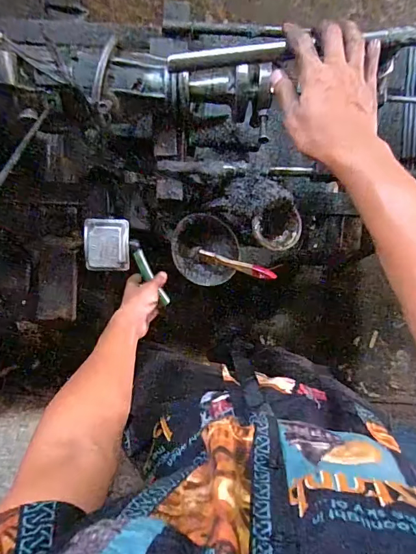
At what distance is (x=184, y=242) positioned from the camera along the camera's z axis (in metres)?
0.690

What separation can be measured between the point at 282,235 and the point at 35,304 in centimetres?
85.4

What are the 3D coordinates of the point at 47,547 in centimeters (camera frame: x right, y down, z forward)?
(-10.5, 17.7, 26.0)

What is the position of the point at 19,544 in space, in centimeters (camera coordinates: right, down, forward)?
(-12.0, 17.1, 25.4)

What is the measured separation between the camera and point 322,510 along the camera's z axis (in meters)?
0.250

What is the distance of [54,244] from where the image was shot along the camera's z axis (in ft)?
3.780

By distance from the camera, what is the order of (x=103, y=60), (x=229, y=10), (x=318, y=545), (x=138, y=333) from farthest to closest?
(x=229, y=10), (x=138, y=333), (x=103, y=60), (x=318, y=545)

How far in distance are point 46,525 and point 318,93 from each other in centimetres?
41.3

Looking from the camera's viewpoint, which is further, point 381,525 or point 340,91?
point 340,91

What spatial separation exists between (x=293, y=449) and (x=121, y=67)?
0.494m

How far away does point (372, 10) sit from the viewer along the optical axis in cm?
134.8

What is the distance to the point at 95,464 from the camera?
354 mm

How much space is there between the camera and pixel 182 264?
2.274 feet

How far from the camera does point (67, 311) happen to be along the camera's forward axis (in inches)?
44.41

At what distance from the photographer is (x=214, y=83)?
0.545 meters

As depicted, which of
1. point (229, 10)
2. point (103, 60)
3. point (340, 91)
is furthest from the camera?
point (229, 10)

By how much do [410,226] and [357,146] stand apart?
0.087 metres

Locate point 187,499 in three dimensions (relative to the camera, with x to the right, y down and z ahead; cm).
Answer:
(-1.6, 17.3, 30.8)

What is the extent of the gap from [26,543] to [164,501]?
99mm

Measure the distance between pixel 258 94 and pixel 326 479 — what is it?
0.468 m

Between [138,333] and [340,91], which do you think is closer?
[340,91]

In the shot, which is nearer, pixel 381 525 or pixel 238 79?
pixel 381 525

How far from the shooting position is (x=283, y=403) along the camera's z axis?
0.455m
